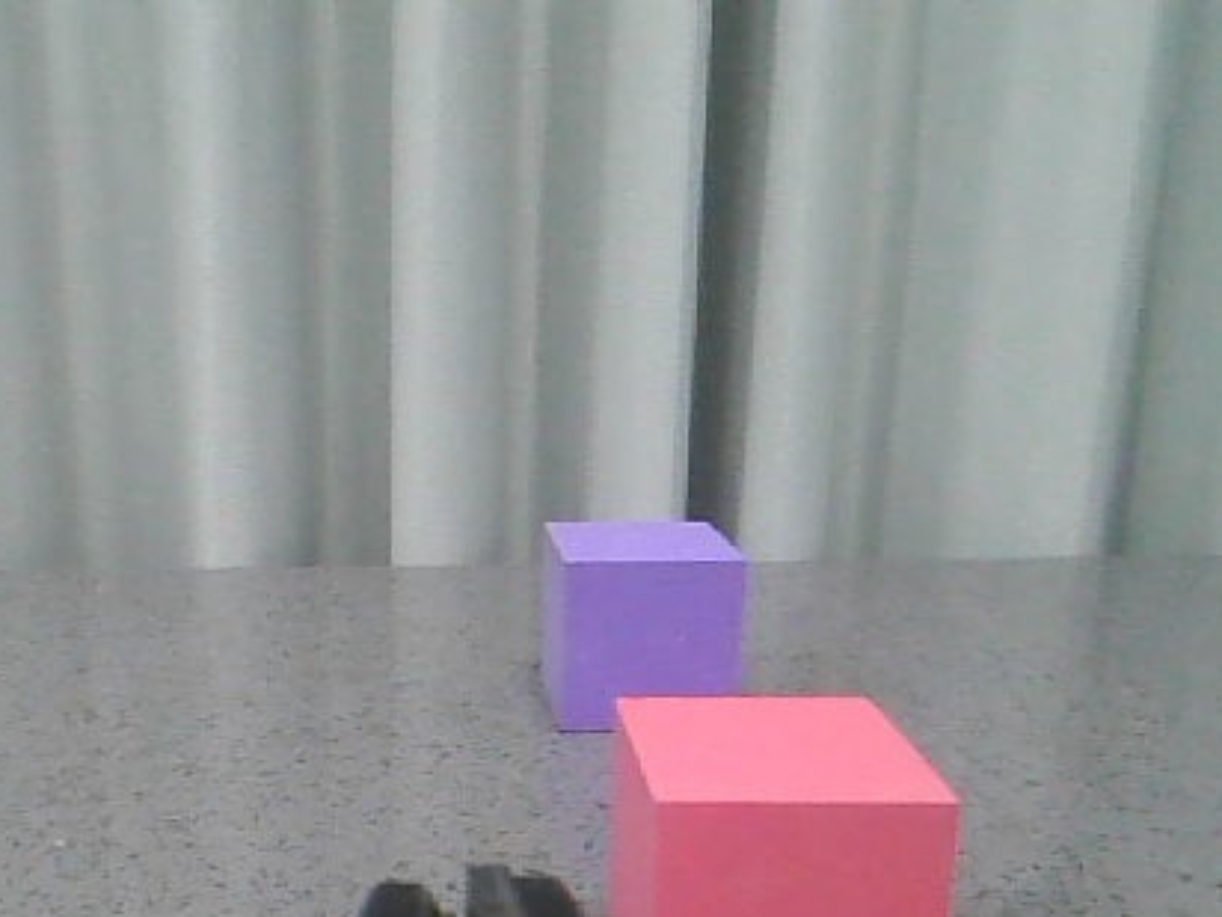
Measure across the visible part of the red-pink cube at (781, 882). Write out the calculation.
Actual size: about 7.4 cm
Endpoints: (612, 882), (950, 882)
Size in the image = 950 - 612 = 338 px
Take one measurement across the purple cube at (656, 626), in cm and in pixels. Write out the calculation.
Actual size: about 6.6 cm
Endpoints: (547, 626), (742, 626)
Size in the image = 742 - 547 = 195 px
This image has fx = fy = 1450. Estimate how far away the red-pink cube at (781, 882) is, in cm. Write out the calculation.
Distance = focal length * actual size / size in the image = 1450 * 7.4 / 338 = 31.7 cm
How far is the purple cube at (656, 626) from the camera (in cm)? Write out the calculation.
Distance = focal length * actual size / size in the image = 1450 * 6.6 / 195 = 49.1 cm
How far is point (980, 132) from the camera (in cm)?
69.3
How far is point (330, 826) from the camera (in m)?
0.420
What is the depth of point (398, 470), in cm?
70.8
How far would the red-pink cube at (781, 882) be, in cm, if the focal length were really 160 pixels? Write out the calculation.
Distance = focal length * actual size / size in the image = 160 * 7.4 / 338 = 3.5 cm
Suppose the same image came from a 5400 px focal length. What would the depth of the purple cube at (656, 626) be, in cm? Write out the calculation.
Distance = focal length * actual size / size in the image = 5400 * 6.6 / 195 = 182.8 cm
